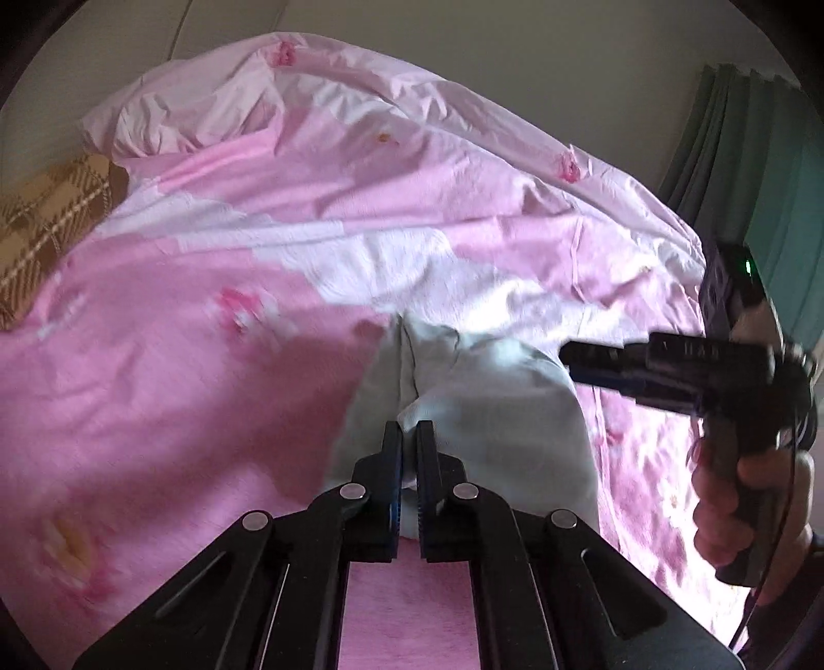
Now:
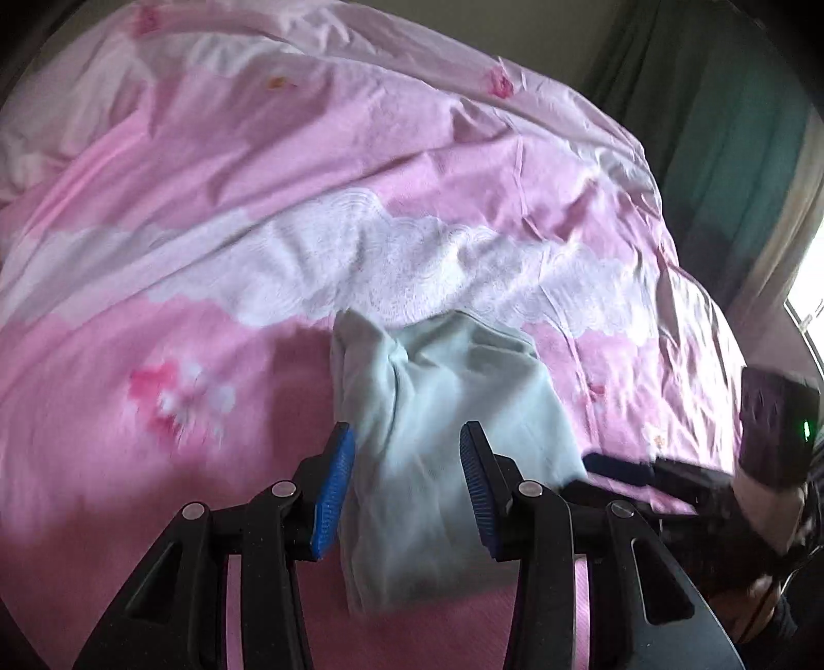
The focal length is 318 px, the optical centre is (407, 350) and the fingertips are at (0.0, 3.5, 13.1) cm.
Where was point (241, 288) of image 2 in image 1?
[326, 271]
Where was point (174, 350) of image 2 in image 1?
[261, 290]
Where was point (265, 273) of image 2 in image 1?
[347, 267]
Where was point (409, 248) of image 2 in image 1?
[465, 282]
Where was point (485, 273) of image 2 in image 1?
[528, 319]
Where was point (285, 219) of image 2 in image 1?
[372, 236]
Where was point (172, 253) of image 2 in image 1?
[278, 234]
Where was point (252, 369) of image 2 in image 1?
[317, 323]
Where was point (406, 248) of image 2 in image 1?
[463, 281]
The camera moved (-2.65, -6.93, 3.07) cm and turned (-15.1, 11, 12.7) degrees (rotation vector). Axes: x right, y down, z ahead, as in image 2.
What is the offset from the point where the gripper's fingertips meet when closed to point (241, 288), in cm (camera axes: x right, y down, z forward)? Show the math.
Same point in image 1: (326, 271)
Lens distortion: large, but it mostly cancels out here
Without the rotation = (326, 271) rotated by (15.1, -11, -12.7) degrees = (215, 195)
Parallax in y = 195 - 288 = -93 px
Pixels from centre = 195 - 350 = -155 px
Depth = (focal length * move down - pixels from centre * move ahead) / parallax = (318 * (-6.93) - (-155) * 3.07) / (-93) = (-2203.74 - (-475.85)) / (-93) = -1727.89 / (-93) = 18.6 cm
Right of the camera ≈ -11.0 cm
Down from the camera ≈ -4.0 cm
Offset = (right, down, depth) - fingertips = (-11.0, -4.0, 18.6) - (0.0, 3.5, 13.1) = (-11.0, -7.5, 5.5) cm
If I closed now, would that point be between the fingertips? no
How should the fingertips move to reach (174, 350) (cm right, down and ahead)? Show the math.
Same point in image 1: (261, 290)
Lens distortion: large, but it mostly cancels out here
Without the rotation = (261, 290) rotated by (15.1, -11, -12.7) degrees = (140, 233)
Parallax in y = 233 - 350 = -117 px
Pixels from centre = 233 - 350 = -117 px
Depth = (focal length * move down - pixels from centre * move ahead) / parallax = (318 * (-6.93) - (-117) * 3.07) / (-117) = (-2203.74 - (-359.19)) / (-117) = -1844.55 / (-117) = 15.8 cm
Right of the camera ≈ -14.5 cm
Down from the camera ≈ 0.0 cm
Offset = (right, down, depth) - fingertips = (-14.5, 0.0, 15.8) - (0.0, 3.5, 13.1) = (-14.5, -3.5, 2.7) cm
If I closed now, would that point be between the fingertips? no
